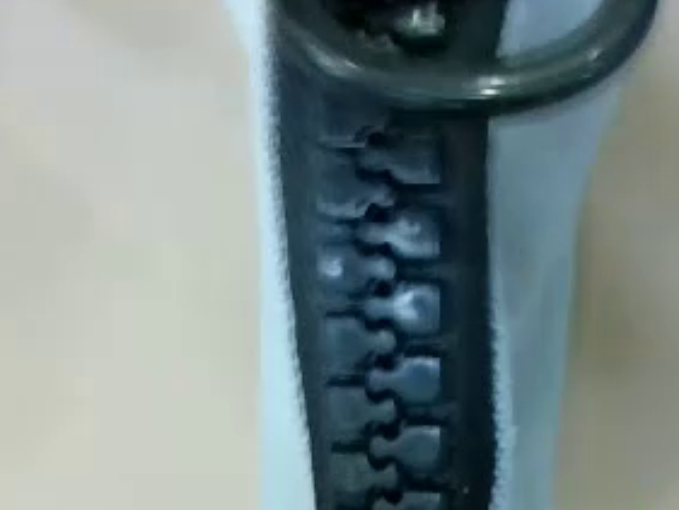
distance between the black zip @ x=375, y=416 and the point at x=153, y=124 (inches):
7.4
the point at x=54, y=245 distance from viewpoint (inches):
10.9
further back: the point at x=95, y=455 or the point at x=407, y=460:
point at x=95, y=455
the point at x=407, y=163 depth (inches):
3.4
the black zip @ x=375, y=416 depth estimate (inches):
3.6
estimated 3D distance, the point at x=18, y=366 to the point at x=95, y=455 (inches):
1.6
